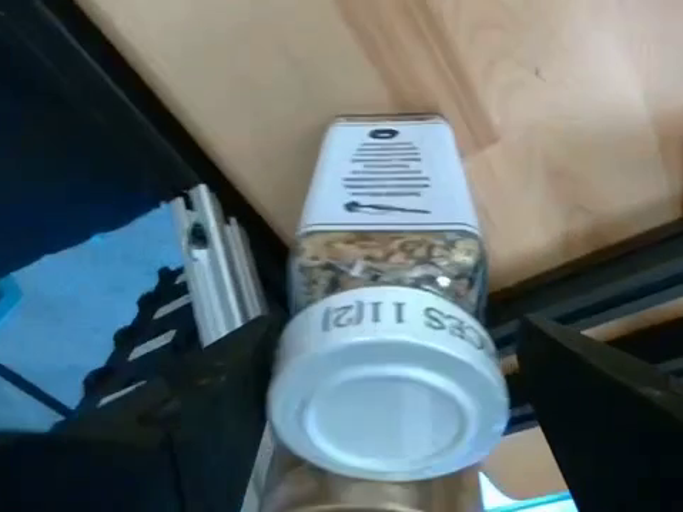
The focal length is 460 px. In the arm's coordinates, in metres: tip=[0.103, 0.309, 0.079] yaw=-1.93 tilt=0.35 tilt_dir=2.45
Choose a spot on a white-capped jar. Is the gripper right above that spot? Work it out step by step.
White-capped jar: at (387, 341)
Spot straight below the gripper: (407, 330)
Gap right in the image ≈ -0.003 m
Gap up in the image ≈ 0.021 m (measured in the arm's xy plane; from this camera angle, the point appears below the landing spot)
Image right, in the arm's axes = (cos(yaw), sin(yaw)) = (cos(-1.93), sin(-1.93)) = (-0.352, -0.936)
Image up, in the arm's axes = (-sin(yaw), cos(yaw)) = (0.936, -0.352)
Move = gap right · image right + gap up · image up = -0.003 · (-0.352, -0.936) + 0.021 · (0.936, -0.352) = (0.021, -0.005) m
Target = tip + move = (0.103, 0.309) + (0.021, -0.005) = (0.124, 0.304) m
Length of the move = √(0.021² + (-0.005)²) = 0.022 m
Lined up (within 0.02 m)? 0.022 ≥ 0.02, so no
